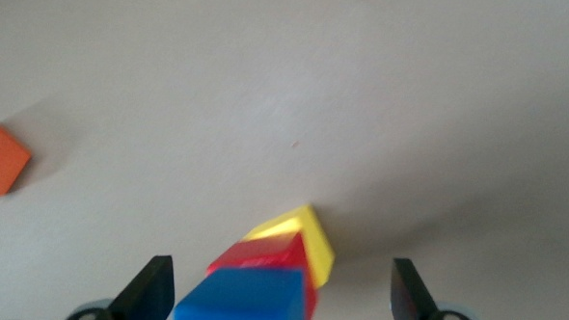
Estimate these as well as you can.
How far across, left or right, is the orange cube located at x=13, y=154 from the jaws, in m? Just the number. Positive means right. -0.257
Sideways distance, fingertips to the red block located at x=282, y=251, in m? Just the number. Positive means right. -0.005
Say the move that gets the fingers lined up with the blue block located at x=243, y=316. Measure in m. Just the number. Use signs: + is right and up. (-0.016, -0.009)
How far apart sideways are the gripper tips and the yellow cube located at x=301, y=220, and in what direction, in m? Just the number. Use signs: + is right. 0.005
How much do I need to move up or down, in my own frame, to center the gripper on the orange cube located at x=13, y=154, in m? Just the number. Use signs: + is up. 0.020
